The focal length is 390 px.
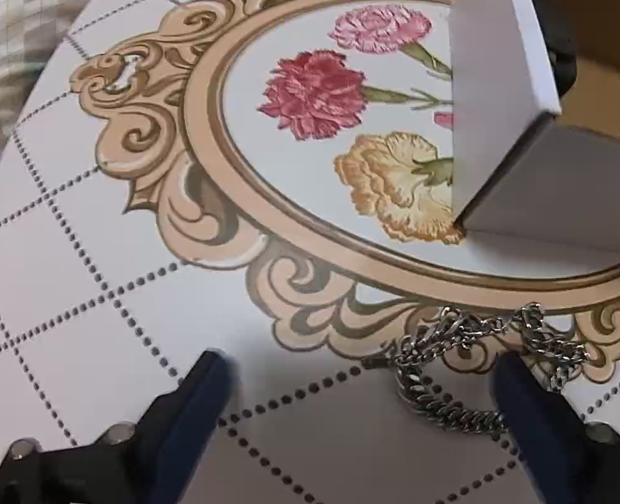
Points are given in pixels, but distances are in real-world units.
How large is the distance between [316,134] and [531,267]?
0.095 metres

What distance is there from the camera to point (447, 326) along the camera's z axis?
12.0cm

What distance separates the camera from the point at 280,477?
111 mm

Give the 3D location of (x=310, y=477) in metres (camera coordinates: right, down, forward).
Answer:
(-0.002, 0.073, 0.110)

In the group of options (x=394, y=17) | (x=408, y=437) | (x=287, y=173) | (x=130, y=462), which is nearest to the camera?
(x=130, y=462)

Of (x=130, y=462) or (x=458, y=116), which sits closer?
(x=130, y=462)

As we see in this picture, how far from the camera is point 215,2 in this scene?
0.169 metres

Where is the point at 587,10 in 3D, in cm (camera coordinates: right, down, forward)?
(12.6, -11.6, 11.9)

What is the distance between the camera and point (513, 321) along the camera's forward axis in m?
0.118

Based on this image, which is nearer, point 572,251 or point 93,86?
point 572,251

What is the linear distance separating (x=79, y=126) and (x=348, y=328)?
0.152 meters

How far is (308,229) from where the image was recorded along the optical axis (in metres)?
0.132

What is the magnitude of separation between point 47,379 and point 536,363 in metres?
0.186

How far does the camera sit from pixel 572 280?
12.0cm

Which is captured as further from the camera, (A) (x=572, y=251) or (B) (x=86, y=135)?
(B) (x=86, y=135)

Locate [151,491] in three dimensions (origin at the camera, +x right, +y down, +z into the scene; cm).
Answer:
(-3.4, 4.9, 6.3)

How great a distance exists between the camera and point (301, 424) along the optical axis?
0.115 meters

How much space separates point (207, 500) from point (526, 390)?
10.8cm

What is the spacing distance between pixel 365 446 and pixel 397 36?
6.66 inches

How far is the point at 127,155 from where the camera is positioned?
146 millimetres

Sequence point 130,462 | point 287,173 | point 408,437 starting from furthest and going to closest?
point 287,173 > point 408,437 > point 130,462

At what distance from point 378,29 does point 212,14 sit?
8.5 centimetres

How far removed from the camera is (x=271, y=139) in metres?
0.142
